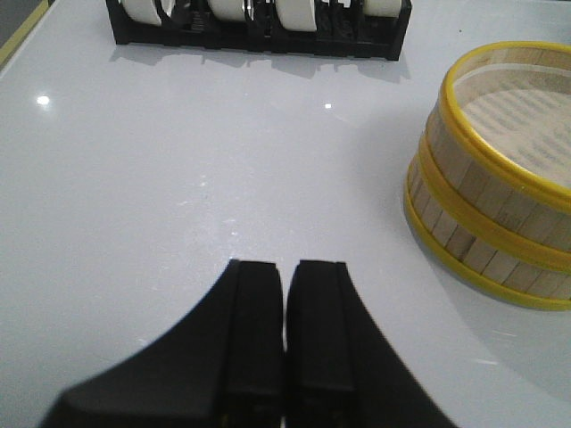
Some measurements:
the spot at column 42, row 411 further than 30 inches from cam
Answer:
no
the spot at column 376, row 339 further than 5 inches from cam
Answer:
no
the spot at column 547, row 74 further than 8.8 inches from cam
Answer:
yes
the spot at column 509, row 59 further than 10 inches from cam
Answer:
yes
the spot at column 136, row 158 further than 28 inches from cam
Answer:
no
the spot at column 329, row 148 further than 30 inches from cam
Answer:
no
